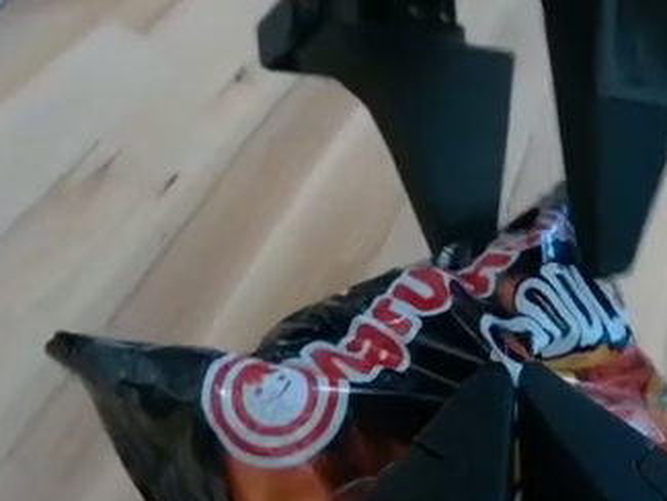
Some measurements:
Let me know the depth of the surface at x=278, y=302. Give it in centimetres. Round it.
27
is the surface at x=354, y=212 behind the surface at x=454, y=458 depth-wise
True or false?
true
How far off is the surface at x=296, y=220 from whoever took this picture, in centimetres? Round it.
30
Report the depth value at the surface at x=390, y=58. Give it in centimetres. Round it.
18
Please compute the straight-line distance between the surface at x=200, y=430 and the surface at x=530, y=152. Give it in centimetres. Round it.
28
